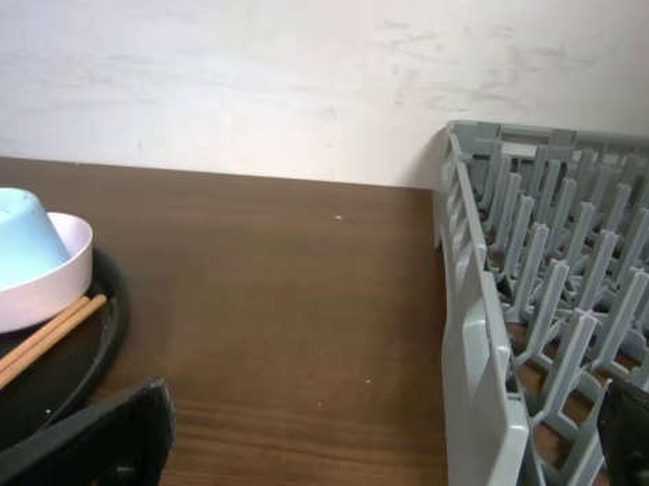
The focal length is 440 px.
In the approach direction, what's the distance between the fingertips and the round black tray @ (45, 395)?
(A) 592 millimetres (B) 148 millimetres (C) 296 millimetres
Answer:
(B)
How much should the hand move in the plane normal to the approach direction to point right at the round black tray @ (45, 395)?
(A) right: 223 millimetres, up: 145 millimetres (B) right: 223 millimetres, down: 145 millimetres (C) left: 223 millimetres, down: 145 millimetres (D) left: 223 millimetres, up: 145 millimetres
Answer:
(C)
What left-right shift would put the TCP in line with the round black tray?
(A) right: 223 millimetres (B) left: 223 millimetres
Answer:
(B)
